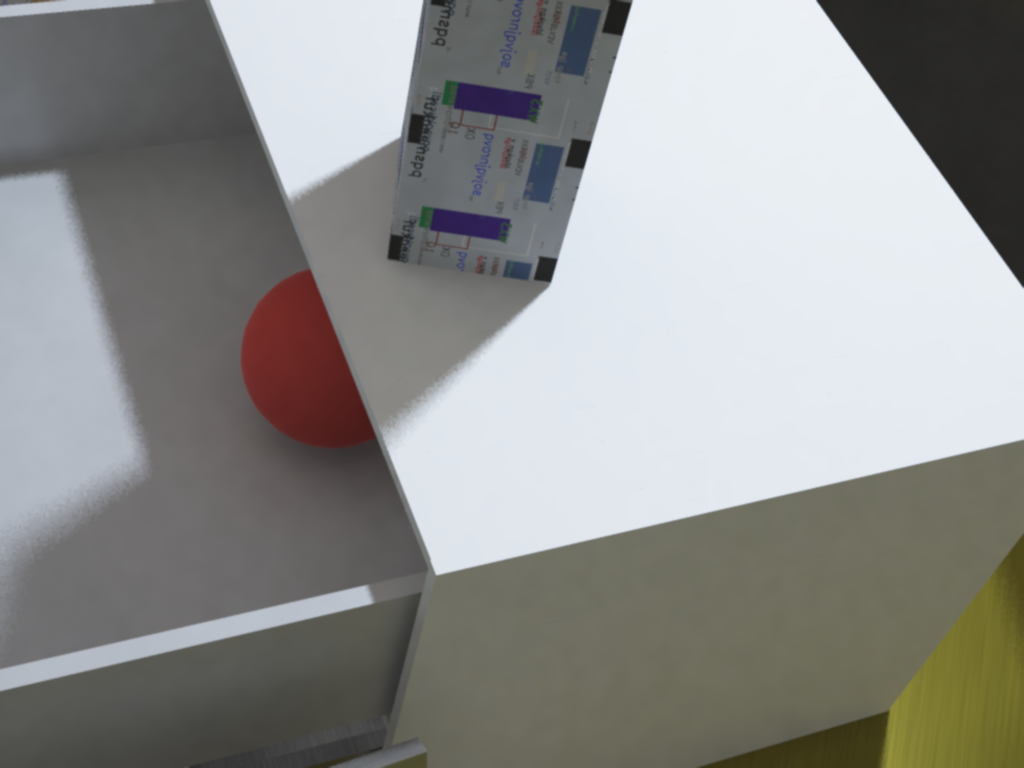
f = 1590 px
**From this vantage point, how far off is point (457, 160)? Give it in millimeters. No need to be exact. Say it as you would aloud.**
Five hundred ninety-nine millimetres

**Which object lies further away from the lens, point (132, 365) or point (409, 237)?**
Point (132, 365)

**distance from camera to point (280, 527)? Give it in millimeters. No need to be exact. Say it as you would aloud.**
Seven hundred millimetres

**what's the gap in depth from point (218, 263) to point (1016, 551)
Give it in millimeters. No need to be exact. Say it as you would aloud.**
One hundred fifty millimetres

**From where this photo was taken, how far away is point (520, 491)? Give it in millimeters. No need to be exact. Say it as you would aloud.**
Five hundred eighty-three millimetres

